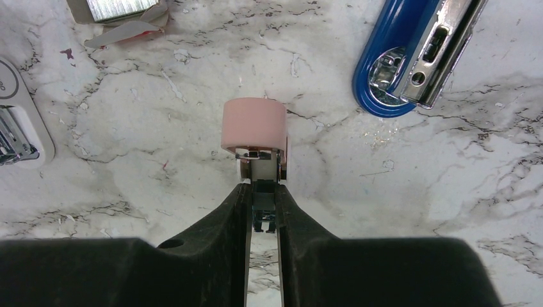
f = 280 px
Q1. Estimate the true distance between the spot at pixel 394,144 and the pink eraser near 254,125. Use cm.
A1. approx. 10.3 cm

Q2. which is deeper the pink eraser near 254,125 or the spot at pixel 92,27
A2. the spot at pixel 92,27

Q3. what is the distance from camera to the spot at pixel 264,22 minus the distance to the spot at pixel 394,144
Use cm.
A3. approx. -2.2 cm

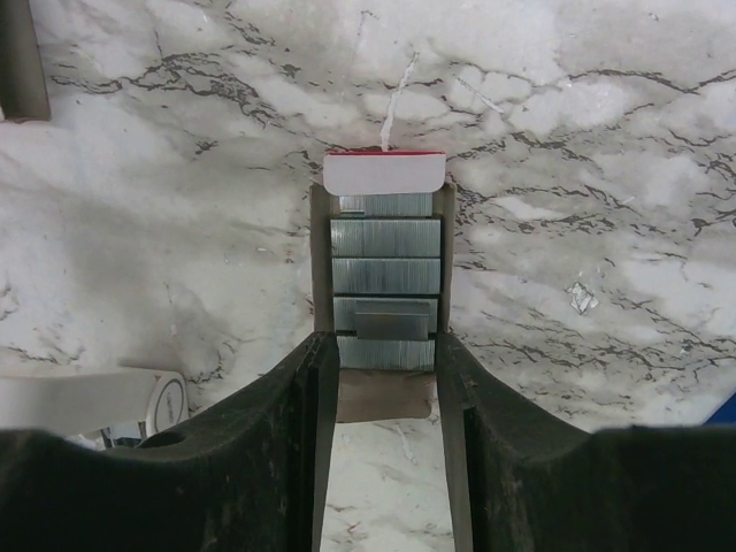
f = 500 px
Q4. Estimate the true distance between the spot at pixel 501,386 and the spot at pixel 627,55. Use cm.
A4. approx. 10.4 cm

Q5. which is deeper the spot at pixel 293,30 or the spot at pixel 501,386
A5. the spot at pixel 293,30

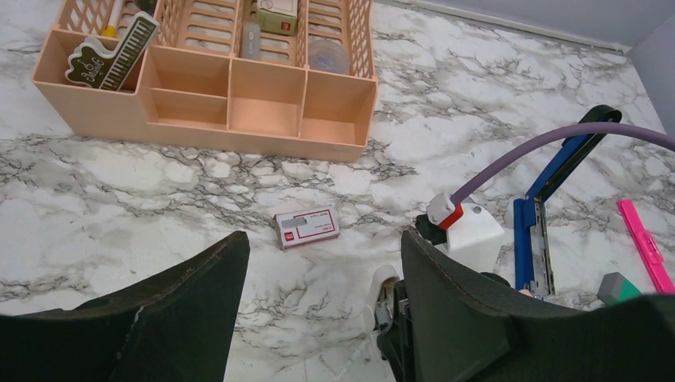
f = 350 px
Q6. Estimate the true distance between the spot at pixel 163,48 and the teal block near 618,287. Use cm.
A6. approx. 62.8 cm

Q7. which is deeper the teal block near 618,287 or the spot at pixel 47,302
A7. the teal block near 618,287

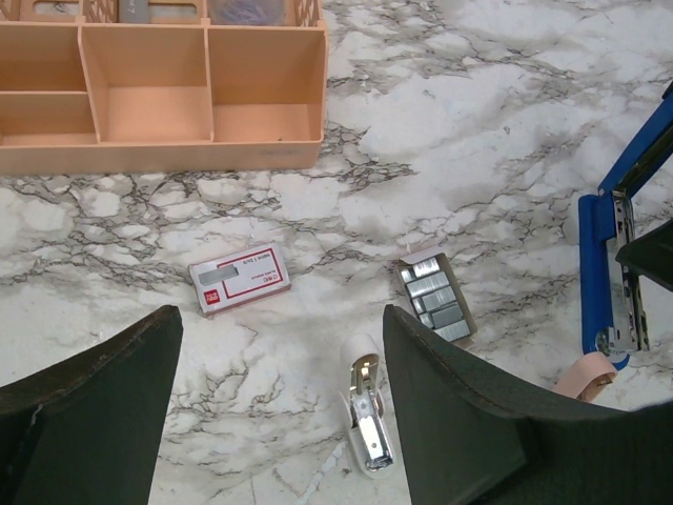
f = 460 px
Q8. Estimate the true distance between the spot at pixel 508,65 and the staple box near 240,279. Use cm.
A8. approx. 33.5 cm

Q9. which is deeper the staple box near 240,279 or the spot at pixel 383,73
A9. the spot at pixel 383,73

